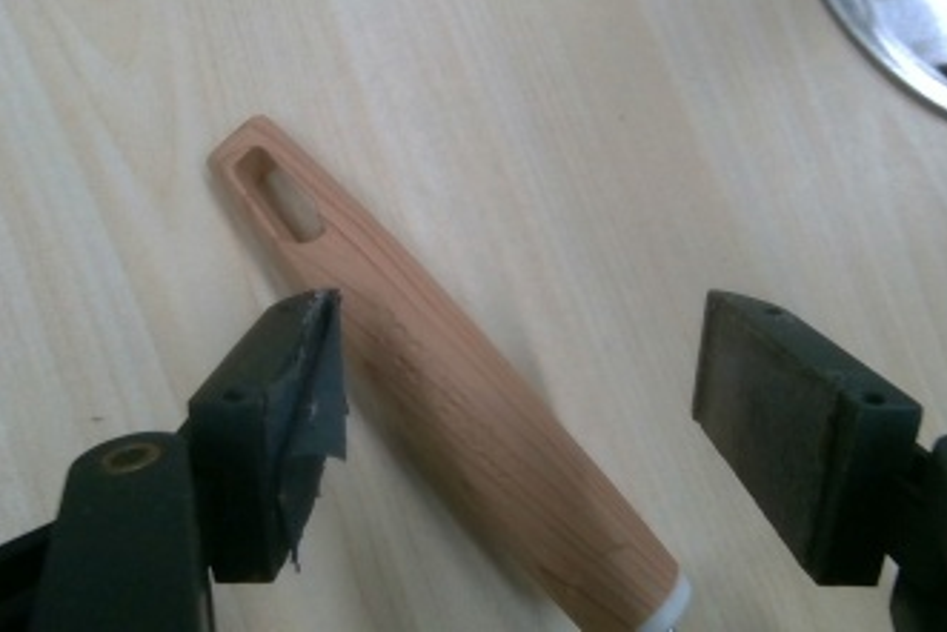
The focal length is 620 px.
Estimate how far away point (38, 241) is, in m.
0.12
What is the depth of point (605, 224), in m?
0.15
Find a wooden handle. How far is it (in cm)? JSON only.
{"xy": [516, 476], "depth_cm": 11.8}
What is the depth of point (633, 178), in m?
0.16
